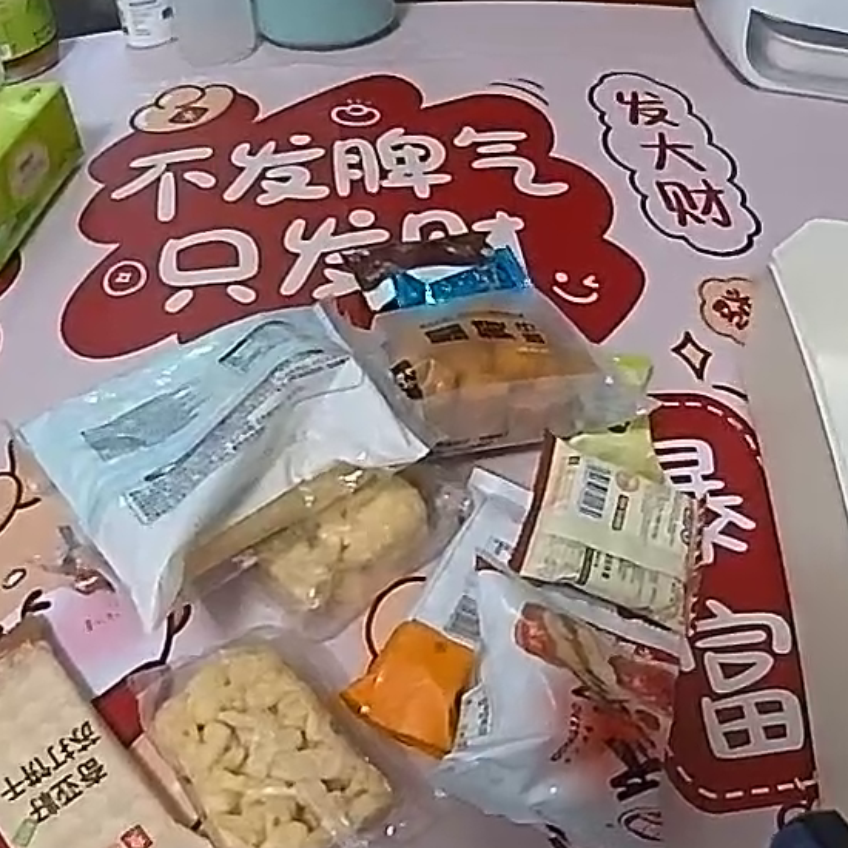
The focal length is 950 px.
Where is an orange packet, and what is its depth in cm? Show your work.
Location: (409, 693)
Opposite edges: (389, 736), (440, 633)
Apparent size = √((440 − 389)² + (736 − 633)²) = 115 px
True size ≈ 4.4 cm
Distance from the camera = focal length × true size / apparent size = 950 × 4.4 / 115 = 36.3 cm
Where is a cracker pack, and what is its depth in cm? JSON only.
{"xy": [63, 785], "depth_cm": 33.9}
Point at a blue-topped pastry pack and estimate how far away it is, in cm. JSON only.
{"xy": [472, 355], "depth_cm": 39.7}
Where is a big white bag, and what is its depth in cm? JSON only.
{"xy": [208, 446], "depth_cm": 35.0}
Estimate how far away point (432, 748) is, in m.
0.35
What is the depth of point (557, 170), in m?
0.56
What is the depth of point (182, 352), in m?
0.41
